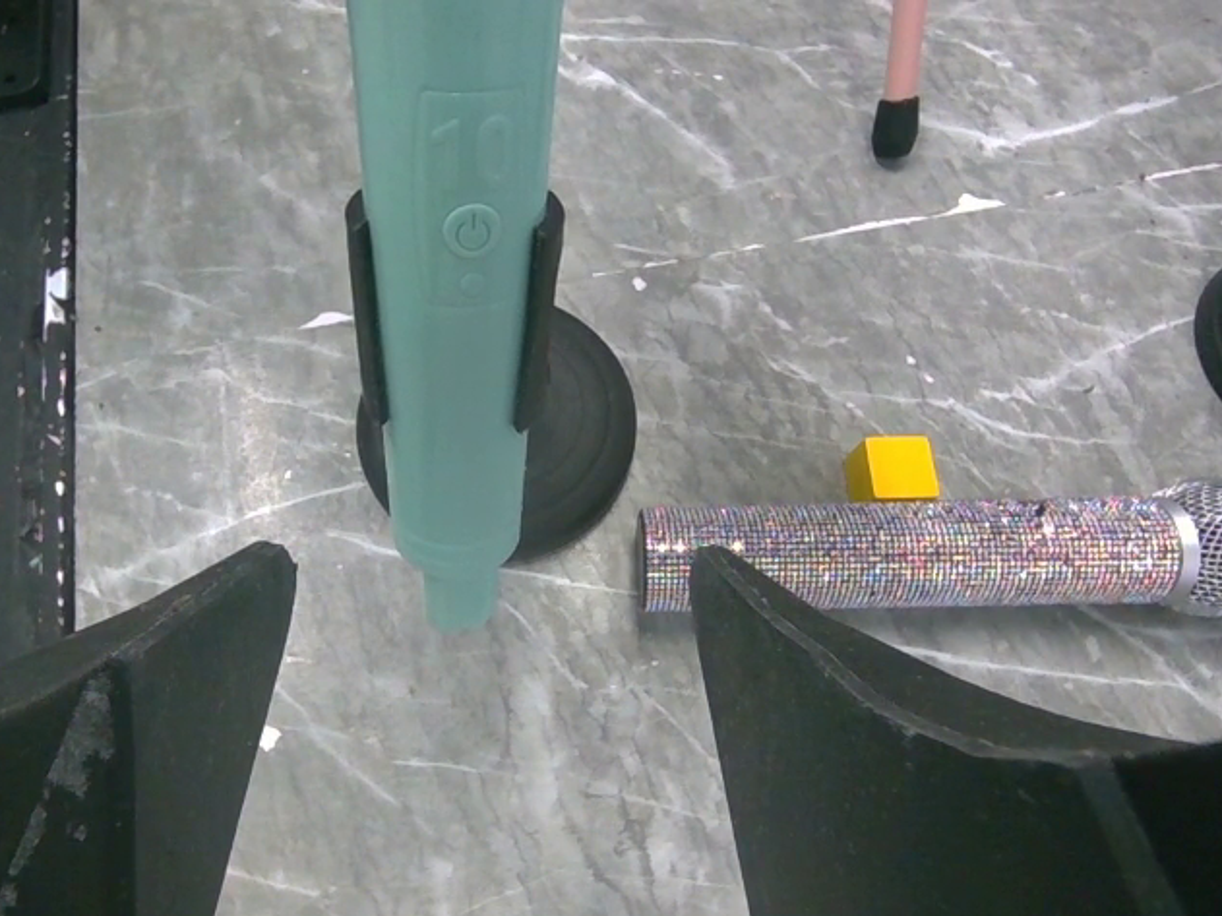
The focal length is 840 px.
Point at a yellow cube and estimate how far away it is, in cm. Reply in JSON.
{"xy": [891, 459], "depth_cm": 32.0}
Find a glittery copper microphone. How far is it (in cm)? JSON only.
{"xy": [1193, 550], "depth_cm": 28.6}
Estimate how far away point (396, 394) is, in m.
0.170
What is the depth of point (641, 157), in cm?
40.4
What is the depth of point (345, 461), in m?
0.353
